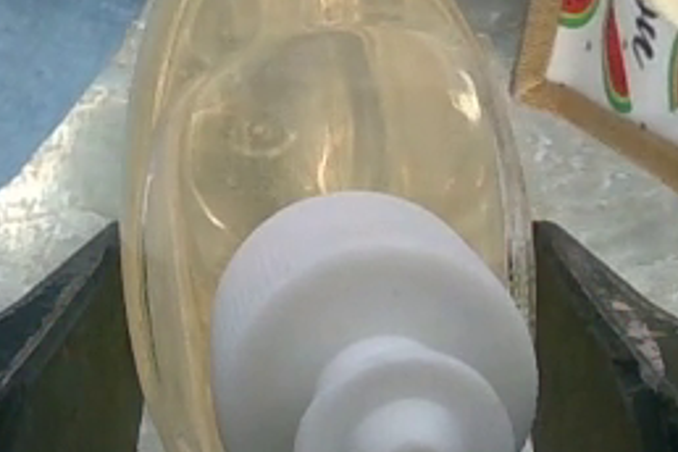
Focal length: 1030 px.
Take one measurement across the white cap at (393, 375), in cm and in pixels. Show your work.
Real size ≈ 3.4 cm
Edge pixels: (214, 375), (534, 375)
Size in pixels = 534 − 214 = 320 px
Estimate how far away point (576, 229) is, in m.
0.432
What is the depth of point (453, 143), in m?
0.138
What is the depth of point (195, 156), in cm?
13.4
